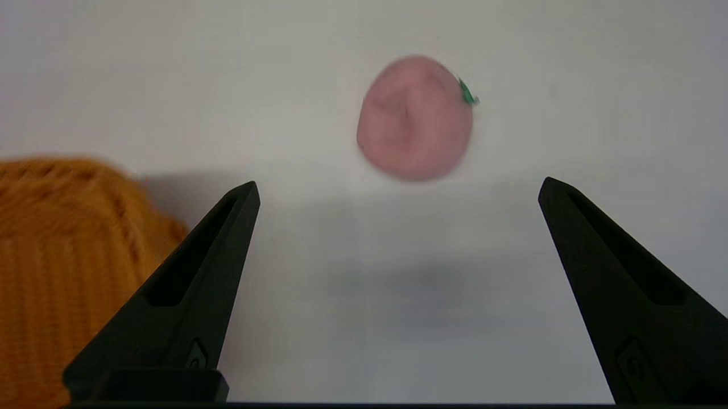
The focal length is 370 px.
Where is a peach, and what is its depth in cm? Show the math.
Pixel: (415, 119)
Edge pixels: (392, 176), (441, 64)
Size in the image = √((441 - 392)² + (176 - 64)²) = 122 px
Actual size ≈ 8.4 cm
Distance from the camera = focal length × actual size / size in the image = 370 × 8.4 / 122 = 25.5 cm
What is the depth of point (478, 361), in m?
0.269
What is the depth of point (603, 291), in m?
0.088
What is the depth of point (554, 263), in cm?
26.5
